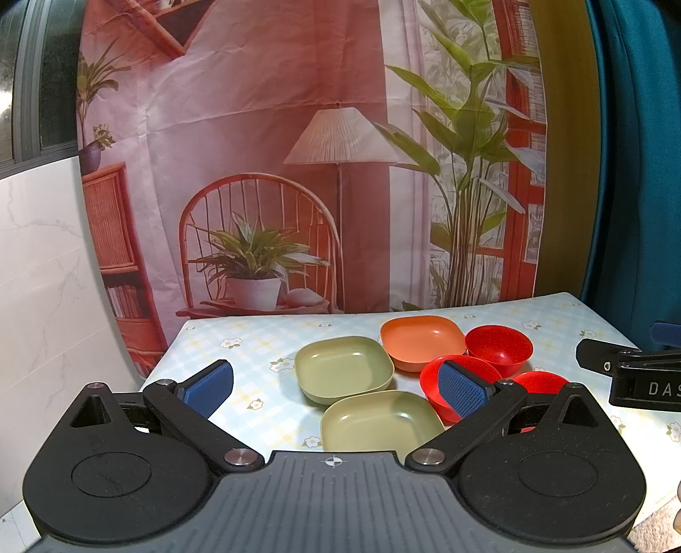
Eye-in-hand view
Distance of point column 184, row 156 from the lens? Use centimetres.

64.8 cm

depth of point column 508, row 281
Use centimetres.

71.9 cm

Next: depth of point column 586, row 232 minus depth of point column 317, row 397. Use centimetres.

27.1 cm

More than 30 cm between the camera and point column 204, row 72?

yes

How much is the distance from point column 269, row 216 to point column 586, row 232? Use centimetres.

87.0 cm

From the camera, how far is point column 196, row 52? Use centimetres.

53.9 cm

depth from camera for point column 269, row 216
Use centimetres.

70.1 cm

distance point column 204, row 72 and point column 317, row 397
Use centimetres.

70.9 cm

